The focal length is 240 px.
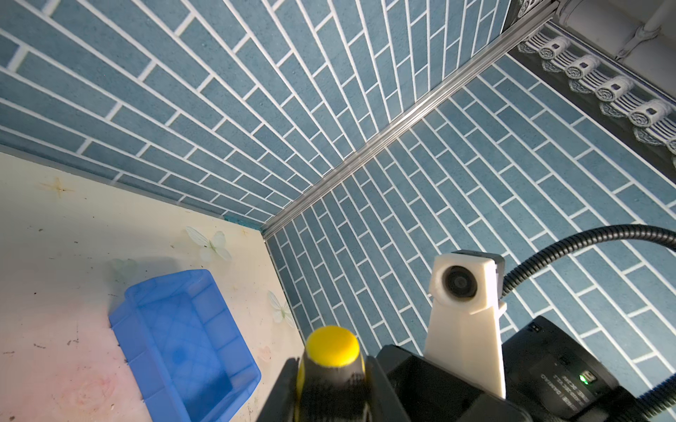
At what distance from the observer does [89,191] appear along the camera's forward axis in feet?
1.232

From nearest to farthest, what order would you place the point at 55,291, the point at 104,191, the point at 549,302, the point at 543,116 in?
the point at 55,291
the point at 104,191
the point at 549,302
the point at 543,116

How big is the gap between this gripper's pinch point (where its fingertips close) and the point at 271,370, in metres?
0.480

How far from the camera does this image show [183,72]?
35.9 centimetres

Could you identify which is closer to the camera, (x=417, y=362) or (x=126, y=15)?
(x=417, y=362)

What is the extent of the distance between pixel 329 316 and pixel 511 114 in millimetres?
707

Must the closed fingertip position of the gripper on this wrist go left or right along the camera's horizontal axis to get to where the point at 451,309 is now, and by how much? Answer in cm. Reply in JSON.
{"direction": "right", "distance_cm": 7.4}

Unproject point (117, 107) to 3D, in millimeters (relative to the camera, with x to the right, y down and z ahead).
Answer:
(-324, -171, 360)

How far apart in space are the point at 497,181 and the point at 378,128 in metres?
0.339

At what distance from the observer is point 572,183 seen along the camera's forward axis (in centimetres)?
53.8

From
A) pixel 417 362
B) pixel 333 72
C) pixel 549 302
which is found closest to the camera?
pixel 417 362

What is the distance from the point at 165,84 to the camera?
361 millimetres

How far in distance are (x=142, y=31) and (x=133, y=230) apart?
278 mm

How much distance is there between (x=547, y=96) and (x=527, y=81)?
6.1 cm

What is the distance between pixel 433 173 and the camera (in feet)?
2.154

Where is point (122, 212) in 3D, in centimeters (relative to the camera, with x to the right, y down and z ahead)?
(-35.5, -2.2, 40.3)

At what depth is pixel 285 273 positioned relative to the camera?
768 millimetres

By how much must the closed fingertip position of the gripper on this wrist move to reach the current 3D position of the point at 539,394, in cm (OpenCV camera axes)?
(14.3, 5.6, 6.6)

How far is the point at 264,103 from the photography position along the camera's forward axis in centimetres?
45.9

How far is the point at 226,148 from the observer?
1.661 feet

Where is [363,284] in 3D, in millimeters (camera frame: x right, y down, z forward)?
(94, 156, 673)

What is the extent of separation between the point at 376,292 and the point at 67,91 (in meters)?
0.682

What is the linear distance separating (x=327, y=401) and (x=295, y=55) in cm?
47.5

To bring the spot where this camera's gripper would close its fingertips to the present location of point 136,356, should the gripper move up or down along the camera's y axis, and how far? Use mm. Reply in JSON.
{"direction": "down", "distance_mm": 98}

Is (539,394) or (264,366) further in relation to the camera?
(264,366)

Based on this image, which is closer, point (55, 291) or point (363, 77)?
point (55, 291)

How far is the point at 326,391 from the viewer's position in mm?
73
